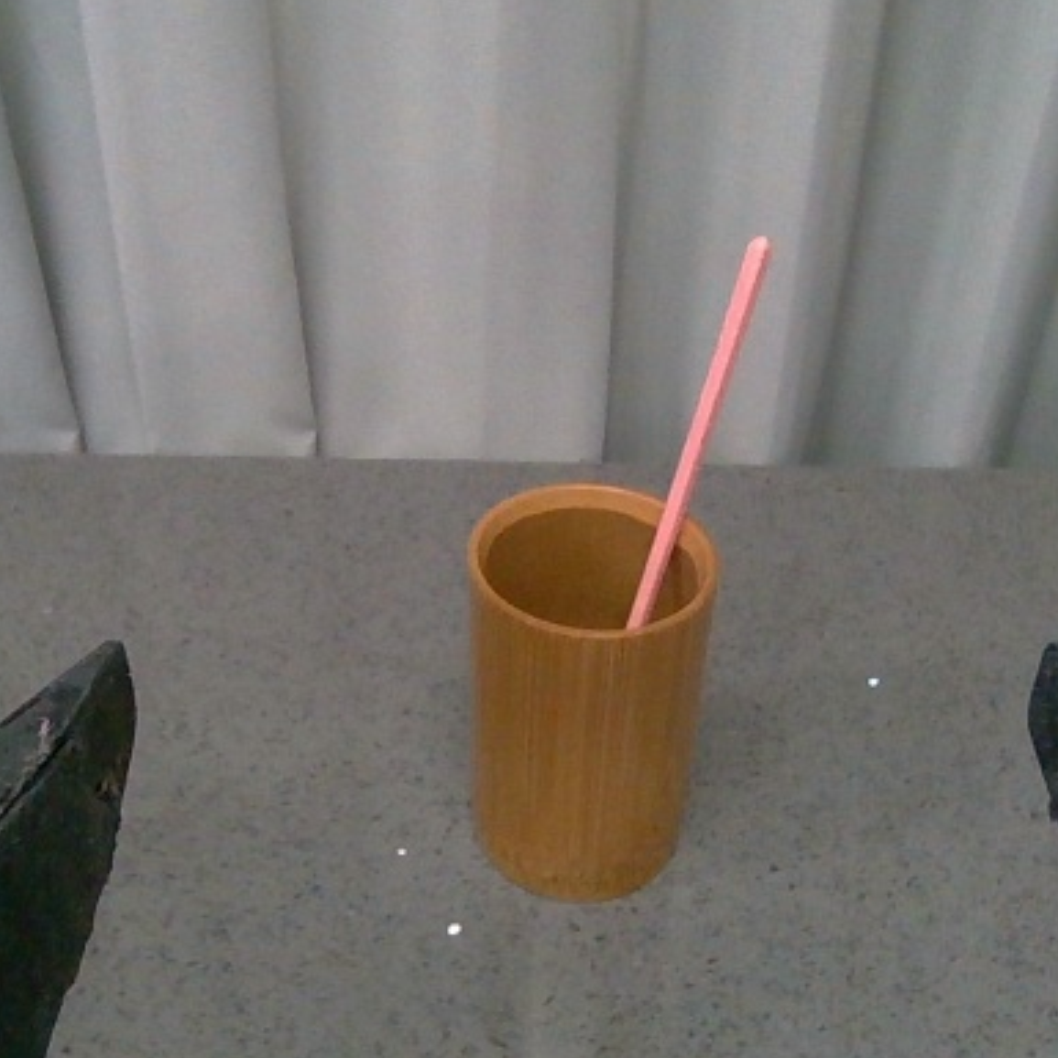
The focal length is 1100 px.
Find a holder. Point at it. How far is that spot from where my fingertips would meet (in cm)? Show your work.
Where the fingertips would meet: at (556, 671), depth ≈ 10.0 cm
Holder: at (592, 704), depth ≈ 34.5 cm
Ahead = object depth - fingertip depth = 34.5 - 10.0 = 24.5 cm
Right of the fingertips ≈ 3.1 cm
Down from the fingertips ≈ 6.6 cm
Straight-line distance = √(ahead² + right² + down²) = √(24.5² + 3.1² + 6.6²) = 25.6 cm
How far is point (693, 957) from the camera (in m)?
0.38
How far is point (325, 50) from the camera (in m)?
0.56
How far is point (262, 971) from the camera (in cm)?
37.3
